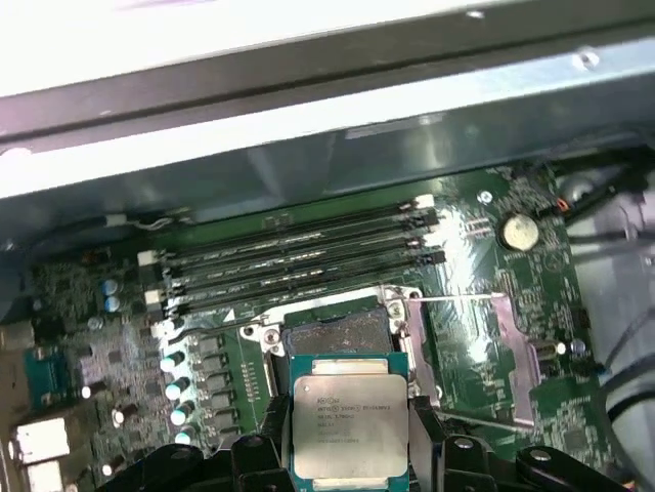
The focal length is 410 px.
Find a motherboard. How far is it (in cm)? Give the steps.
Position in the image: (171, 328)
Edge pixels: (32, 400), (584, 312)
Apparent size = √((584 − 32)² + (400 − 312)²) = 559 px
Actual size ≈ 30.3 cm
Depth = focal length × actual size ÷ apparent size = 410 × 30.3 ÷ 559 = 22.2 cm
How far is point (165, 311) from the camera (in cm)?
21.1
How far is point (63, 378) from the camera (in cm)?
21.9
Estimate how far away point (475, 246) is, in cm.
23.2
